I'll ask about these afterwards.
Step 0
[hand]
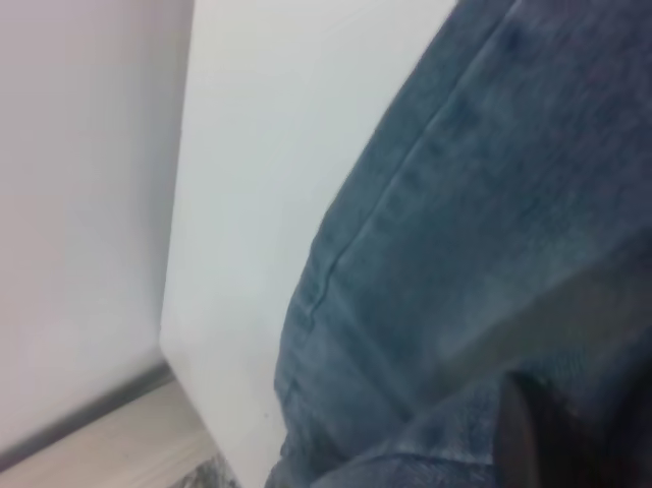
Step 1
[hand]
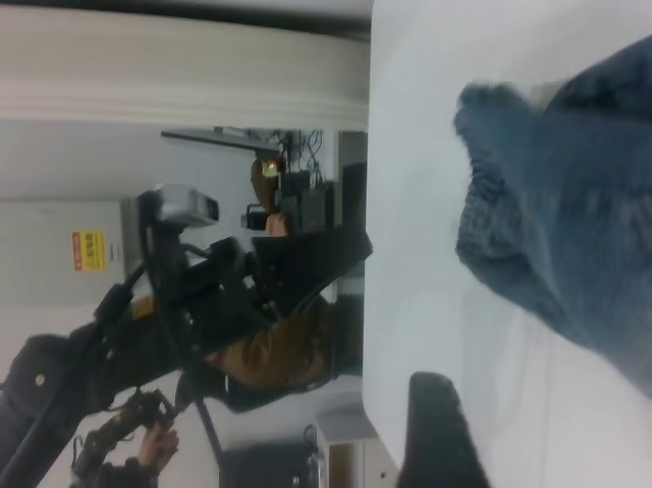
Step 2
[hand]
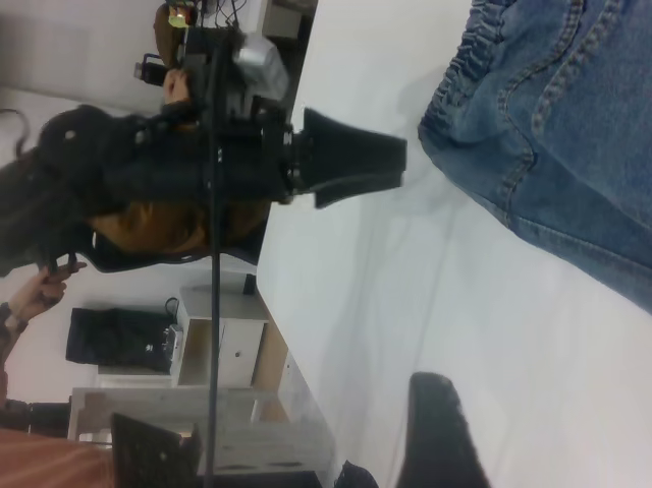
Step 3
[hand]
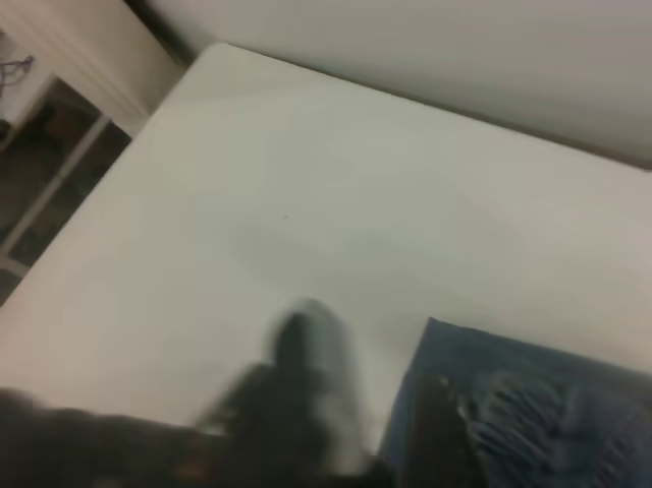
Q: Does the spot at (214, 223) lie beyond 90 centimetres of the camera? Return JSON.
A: {"result": false}
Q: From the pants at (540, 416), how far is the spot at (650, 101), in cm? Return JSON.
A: {"result_cm": 25}
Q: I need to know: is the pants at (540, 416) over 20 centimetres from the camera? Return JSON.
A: {"result": true}
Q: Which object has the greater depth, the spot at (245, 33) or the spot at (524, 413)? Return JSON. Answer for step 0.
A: {"result": "spot at (245, 33)"}
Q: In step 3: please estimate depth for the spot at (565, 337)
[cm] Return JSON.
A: {"result_cm": 44}
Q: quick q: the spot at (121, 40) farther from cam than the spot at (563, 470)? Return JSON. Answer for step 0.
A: {"result": true}
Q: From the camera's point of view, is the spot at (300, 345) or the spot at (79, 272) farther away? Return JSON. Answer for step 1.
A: {"result": "spot at (79, 272)"}
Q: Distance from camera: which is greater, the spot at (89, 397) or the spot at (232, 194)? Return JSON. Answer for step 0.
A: {"result": "spot at (89, 397)"}
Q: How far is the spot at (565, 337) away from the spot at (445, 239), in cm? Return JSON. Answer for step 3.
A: {"result_cm": 13}
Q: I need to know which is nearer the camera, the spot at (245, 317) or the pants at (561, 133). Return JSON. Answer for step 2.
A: {"result": "pants at (561, 133)"}
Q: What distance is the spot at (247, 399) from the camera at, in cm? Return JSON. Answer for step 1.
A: {"result_cm": 217}
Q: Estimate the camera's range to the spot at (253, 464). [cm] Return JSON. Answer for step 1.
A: {"result_cm": 317}
